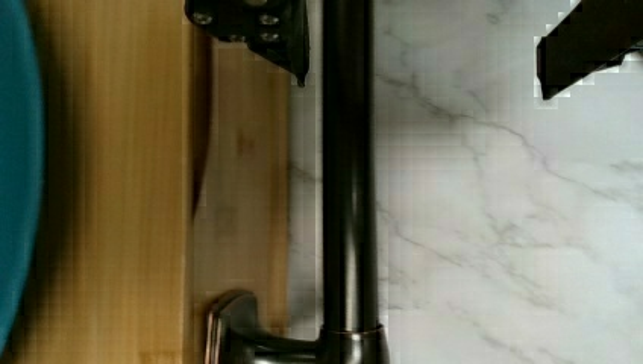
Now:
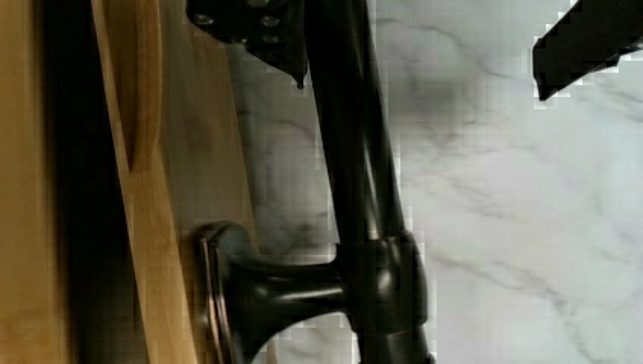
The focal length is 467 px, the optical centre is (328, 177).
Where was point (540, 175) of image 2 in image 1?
[594, 275]
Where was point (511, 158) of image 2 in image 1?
[567, 256]
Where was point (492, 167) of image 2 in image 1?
[547, 261]
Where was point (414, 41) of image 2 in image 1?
[486, 137]
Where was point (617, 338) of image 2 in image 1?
out of view
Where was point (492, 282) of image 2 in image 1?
out of view
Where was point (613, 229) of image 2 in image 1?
out of view
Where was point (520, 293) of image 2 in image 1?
out of view
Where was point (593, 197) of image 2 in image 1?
out of view
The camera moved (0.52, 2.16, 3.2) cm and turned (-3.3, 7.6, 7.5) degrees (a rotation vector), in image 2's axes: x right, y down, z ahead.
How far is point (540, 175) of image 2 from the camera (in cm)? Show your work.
Match in image 1: (594, 275)
Lens distortion: small
With the camera's turn undone = (594, 275) rotated by (3.3, -7.6, -7.5) degrees = (524, 213)
Shift in y = 213 − 175 = 38 px
Pixels from centre = 213 − 177 = 36 px
Depth = (focal length × move down − pixels from centre × move ahead) / shift = (467 × 2.16 − 36 × 3.2) / 38 = (1008.72 − 115.2) / 38 = 893.52 / 38 = 23.5 cm
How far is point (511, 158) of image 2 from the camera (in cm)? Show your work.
Match in image 1: (567, 256)
Lens distortion: small
With the camera's turn undone = (567, 256) rotated by (3.3, -7.6, -7.5) degrees = (498, 199)
Shift in y = 199 − 158 = 41 px
Pixels from centre = 199 − 177 = 22 px
Depth = (focal length × move down − pixels from centre × move ahead) / shift = (467 × 2.16 − 22 × 3.2) / 41 = (1008.72 − 70.4) / 41 = 938.32 / 41 = 22.9 cm
